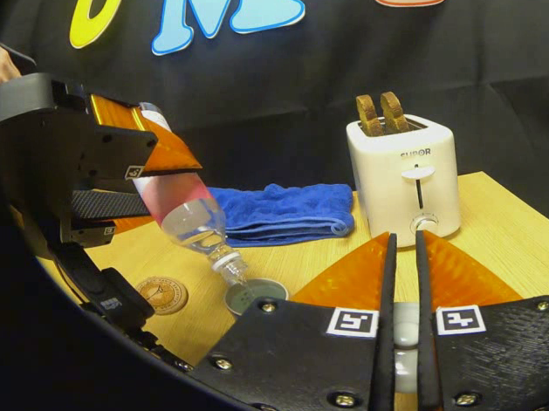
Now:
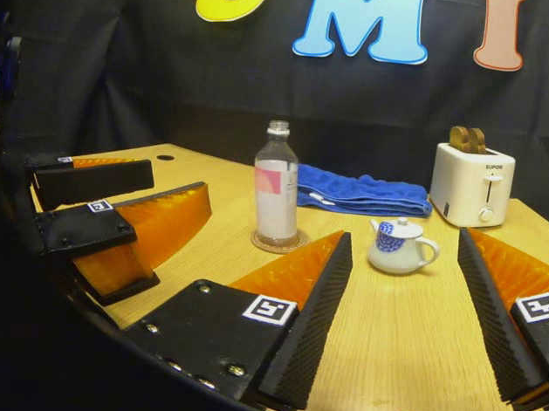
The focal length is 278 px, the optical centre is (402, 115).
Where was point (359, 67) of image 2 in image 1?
[226, 49]
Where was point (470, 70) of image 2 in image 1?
[374, 14]
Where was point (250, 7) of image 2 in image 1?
[109, 18]
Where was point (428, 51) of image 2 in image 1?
[307, 3]
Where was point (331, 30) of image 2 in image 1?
[187, 14]
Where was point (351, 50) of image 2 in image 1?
[211, 30]
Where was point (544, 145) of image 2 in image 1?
[501, 93]
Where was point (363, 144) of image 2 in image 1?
[257, 145]
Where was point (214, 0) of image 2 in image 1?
[81, 24]
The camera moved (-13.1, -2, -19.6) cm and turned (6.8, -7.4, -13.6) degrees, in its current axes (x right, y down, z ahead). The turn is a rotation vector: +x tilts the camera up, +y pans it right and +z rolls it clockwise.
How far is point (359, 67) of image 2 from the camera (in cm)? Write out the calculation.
Match in image 1: (226, 49)
Lens distortion: too large to triangulate
Depth ≈ 69.6 cm
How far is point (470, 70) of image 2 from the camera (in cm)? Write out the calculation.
Match in image 1: (374, 14)
Lens distortion: too large to triangulate
Depth ≈ 73.2 cm
